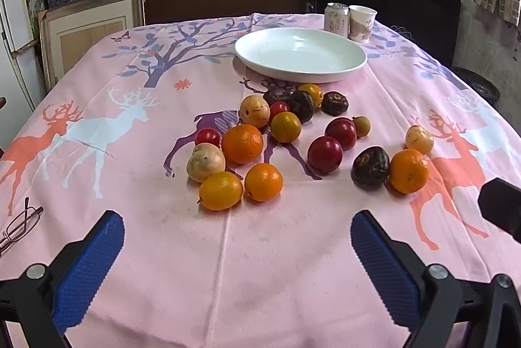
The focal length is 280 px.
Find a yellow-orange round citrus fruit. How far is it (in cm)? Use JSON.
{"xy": [264, 180], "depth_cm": 25.4}
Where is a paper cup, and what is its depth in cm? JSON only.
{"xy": [361, 15], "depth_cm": 57.4}
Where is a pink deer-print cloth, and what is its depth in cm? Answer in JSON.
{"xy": [249, 312], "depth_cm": 17.5}
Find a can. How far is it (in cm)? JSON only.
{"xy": [336, 21], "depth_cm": 59.6}
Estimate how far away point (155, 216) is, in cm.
25.4
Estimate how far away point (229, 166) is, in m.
0.308
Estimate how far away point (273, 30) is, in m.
0.596
